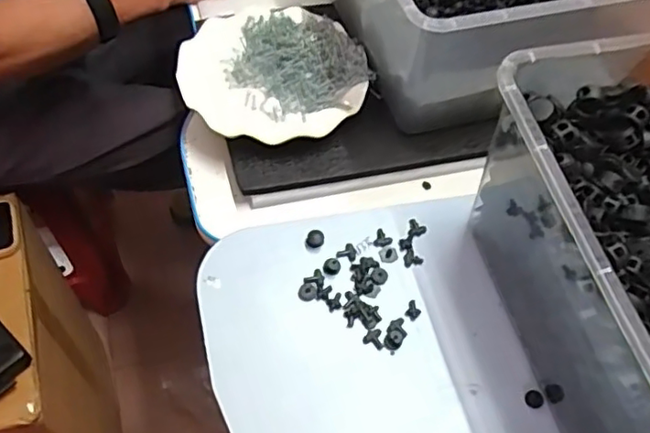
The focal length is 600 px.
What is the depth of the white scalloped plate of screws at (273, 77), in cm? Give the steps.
Opposite edges: (175, 76), (371, 76)
Actual span ~ 19.5 cm
Apparent span = 371 - 175 = 196 px
Depth = focal length * actual span / apparent span = 600 * 19.5 / 196 = 59.7 cm
